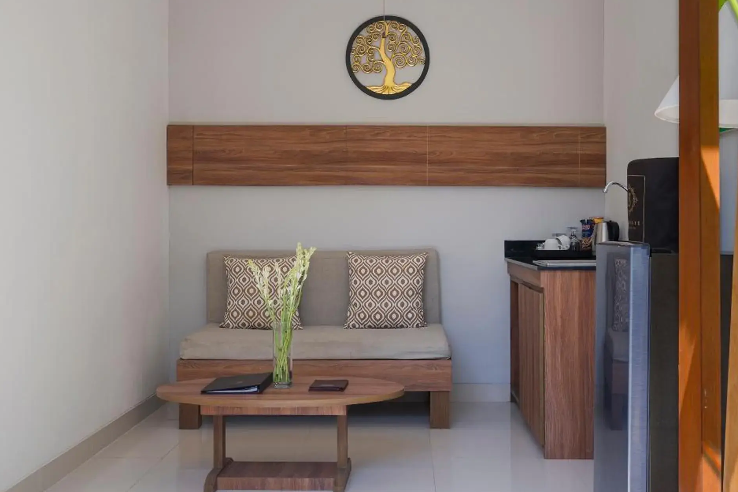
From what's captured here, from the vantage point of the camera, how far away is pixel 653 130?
4628mm

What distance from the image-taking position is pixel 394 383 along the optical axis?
424cm

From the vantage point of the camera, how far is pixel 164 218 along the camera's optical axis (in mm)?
5828

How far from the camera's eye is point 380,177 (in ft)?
18.9

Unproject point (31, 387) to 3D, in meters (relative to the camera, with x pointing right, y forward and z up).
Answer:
(-1.41, 3.70, -0.59)

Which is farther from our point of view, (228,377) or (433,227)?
(433,227)

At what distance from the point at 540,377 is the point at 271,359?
156 centimetres

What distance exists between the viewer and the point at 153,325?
5.54m

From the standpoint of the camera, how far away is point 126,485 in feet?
12.7

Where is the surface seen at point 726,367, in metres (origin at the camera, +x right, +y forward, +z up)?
(0.96, 2.33, -0.32)

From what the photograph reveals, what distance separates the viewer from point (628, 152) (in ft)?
16.9

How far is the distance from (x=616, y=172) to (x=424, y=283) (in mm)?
1410

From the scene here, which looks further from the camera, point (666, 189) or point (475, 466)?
point (475, 466)

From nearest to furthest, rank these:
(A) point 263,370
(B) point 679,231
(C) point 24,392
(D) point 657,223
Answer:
(B) point 679,231
(D) point 657,223
(C) point 24,392
(A) point 263,370

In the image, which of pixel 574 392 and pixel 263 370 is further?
pixel 263 370

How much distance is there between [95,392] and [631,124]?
3320mm

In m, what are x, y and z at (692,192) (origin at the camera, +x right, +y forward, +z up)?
(0.62, 1.65, 0.10)

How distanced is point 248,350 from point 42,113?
1.86 metres

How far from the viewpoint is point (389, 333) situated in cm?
525

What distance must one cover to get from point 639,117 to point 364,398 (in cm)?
240

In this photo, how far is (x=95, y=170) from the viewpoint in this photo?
451 cm

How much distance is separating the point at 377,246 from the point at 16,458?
291 centimetres

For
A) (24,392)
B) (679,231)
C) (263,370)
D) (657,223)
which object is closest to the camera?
(679,231)
